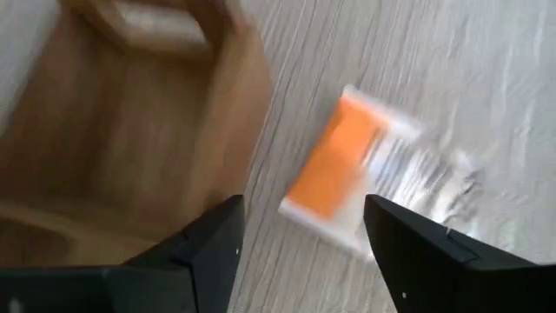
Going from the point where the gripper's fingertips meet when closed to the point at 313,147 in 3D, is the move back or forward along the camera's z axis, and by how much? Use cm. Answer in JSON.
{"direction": "forward", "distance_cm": 2.2}

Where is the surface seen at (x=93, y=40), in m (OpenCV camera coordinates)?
(-0.081, -0.050, 0.120)

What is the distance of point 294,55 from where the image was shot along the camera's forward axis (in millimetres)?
142

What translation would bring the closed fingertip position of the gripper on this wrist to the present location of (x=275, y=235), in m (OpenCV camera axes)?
(-0.014, 0.015, 0.013)

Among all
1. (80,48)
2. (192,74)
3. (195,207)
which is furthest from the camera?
(192,74)

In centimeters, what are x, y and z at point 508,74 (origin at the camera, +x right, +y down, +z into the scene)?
(10.6, -3.9, 13.3)

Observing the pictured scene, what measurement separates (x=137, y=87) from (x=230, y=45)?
6.4 cm

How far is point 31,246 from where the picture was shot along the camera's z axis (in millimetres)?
111

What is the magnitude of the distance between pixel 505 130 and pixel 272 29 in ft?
0.394

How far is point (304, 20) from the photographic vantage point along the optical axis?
146mm

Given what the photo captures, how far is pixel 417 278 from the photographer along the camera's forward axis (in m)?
0.074

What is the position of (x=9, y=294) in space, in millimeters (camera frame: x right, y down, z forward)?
(-34, 17, 35)

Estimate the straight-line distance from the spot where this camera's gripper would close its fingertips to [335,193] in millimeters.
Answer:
20

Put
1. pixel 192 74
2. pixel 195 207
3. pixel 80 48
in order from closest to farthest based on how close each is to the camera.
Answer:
pixel 195 207 < pixel 80 48 < pixel 192 74

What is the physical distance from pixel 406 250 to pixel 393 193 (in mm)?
48

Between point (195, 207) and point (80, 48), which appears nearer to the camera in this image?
point (195, 207)

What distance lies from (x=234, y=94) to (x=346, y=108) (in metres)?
0.057

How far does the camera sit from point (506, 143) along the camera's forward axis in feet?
0.412

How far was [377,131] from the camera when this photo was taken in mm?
129

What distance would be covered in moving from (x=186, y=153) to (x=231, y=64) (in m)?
0.051

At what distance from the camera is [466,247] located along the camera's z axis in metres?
0.067

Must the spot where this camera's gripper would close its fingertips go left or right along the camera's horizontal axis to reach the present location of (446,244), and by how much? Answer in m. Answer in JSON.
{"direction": "right", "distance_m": 0.029}

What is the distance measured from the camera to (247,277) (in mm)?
119

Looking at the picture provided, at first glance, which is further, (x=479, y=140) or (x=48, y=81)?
(x=479, y=140)

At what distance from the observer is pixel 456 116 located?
130 mm

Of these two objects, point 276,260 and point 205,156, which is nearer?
point 205,156
